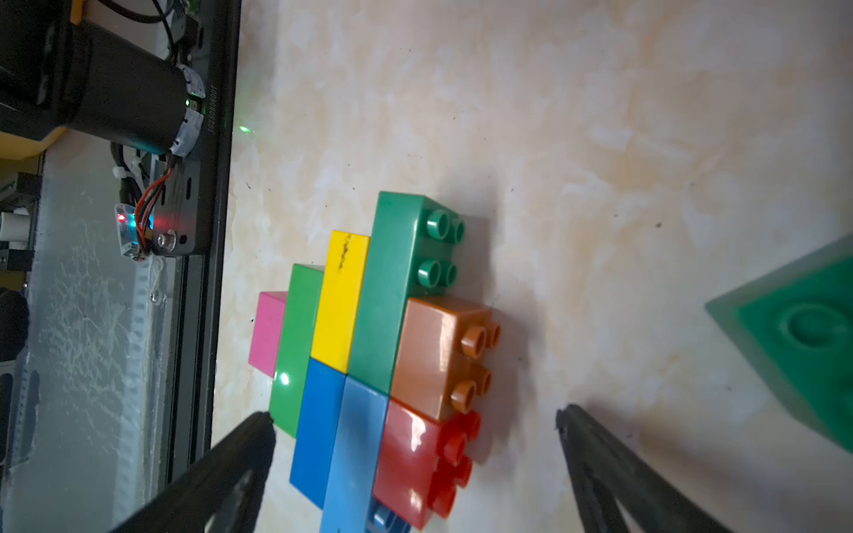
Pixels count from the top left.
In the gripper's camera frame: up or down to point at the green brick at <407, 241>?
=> Up.
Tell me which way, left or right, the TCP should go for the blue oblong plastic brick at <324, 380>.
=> Left.
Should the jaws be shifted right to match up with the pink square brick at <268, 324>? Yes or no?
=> No.
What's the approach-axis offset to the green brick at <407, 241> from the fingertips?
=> Roughly 1 inch.
